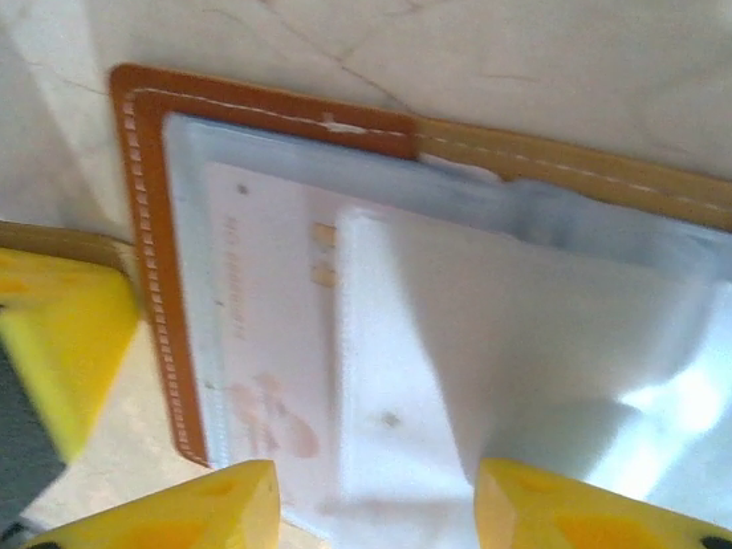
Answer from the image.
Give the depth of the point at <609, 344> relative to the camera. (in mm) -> 76 millimeters
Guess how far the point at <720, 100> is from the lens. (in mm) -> 63 millimeters
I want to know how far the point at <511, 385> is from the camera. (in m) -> 0.09 meters
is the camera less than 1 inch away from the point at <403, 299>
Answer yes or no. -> no
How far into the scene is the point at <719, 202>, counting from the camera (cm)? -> 6 centimeters
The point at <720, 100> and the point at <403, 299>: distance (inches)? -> 2 inches
